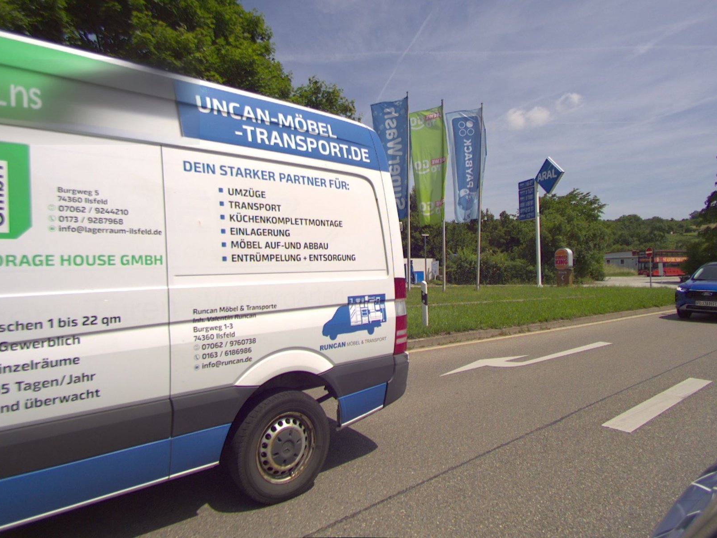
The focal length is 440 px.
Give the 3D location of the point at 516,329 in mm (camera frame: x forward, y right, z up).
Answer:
(10352, 3624, -1341)

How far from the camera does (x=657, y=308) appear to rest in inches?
599

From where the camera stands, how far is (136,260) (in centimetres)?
232

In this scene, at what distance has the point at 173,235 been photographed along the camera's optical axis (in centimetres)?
244

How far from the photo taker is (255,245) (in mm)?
2766

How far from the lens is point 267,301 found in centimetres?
276

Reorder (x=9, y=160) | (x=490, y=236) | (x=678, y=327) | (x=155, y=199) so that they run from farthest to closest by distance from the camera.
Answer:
(x=490, y=236) > (x=678, y=327) > (x=155, y=199) > (x=9, y=160)

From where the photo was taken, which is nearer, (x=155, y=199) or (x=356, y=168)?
(x=155, y=199)

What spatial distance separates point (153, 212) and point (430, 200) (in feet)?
71.3

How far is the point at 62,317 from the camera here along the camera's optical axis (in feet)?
6.78

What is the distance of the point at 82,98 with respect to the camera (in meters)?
2.23

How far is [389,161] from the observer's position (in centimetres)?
358

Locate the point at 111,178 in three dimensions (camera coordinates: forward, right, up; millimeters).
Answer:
(2284, -1287, 456)

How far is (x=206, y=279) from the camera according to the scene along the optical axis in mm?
2561

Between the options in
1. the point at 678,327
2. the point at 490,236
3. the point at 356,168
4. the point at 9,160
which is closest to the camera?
the point at 9,160

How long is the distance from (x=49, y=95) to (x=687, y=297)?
51.0 ft

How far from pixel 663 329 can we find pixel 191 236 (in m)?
11.9

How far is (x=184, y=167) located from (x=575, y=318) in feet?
38.5

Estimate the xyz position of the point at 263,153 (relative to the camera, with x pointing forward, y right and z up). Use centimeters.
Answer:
(286, -62, 72)

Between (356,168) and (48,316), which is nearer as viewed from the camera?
(48,316)

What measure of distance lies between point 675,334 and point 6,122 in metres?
12.2

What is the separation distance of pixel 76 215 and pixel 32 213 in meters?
0.18

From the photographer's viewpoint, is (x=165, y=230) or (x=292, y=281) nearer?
(x=165, y=230)
